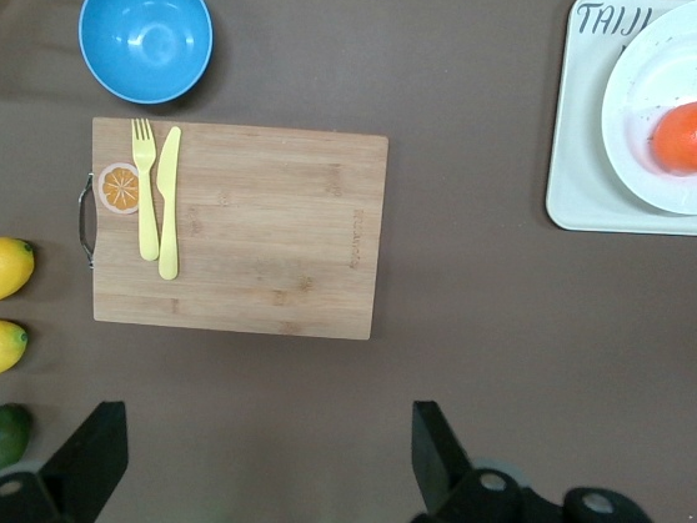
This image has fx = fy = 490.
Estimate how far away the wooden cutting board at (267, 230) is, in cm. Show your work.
Physical span ≈ 32.2 cm
Opposite edges: (96, 218), (379, 238)
Span in the image = √((379 - 96)² + (238 - 218)²) = 284 px
Distance = focal length · physical span / span in the image = 490 · 32.2 / 284 = 55.6 cm
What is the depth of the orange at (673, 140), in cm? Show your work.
Physical span ≈ 6.7 cm
Opposite edges: (673, 109), (673, 171)
Span in the image = 171 - 109 = 62 px
Distance = focal length · physical span / span in the image = 490 · 6.7 / 62 = 53.0 cm
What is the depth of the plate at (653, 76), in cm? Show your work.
Physical span ≈ 19.5 cm
Opposite edges: (649, 25), (649, 204)
Span in the image = 204 - 25 = 179 px
Distance = focal length · physical span / span in the image = 490 · 19.5 / 179 = 53.4 cm
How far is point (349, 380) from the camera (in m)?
0.591
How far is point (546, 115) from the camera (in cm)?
53.9
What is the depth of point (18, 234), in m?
0.566
